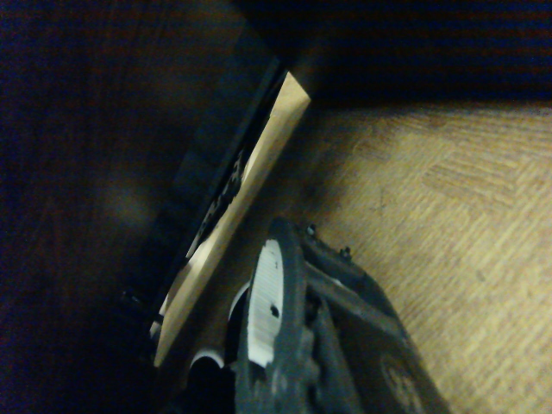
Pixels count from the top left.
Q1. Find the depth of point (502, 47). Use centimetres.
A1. 7.8 cm

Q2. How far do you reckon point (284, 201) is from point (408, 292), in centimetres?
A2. 12.8 cm

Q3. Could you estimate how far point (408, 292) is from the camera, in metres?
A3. 0.087 m

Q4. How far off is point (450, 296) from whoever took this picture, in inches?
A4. 3.0 in

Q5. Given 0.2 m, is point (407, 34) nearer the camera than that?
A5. yes

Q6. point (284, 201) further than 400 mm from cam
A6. no

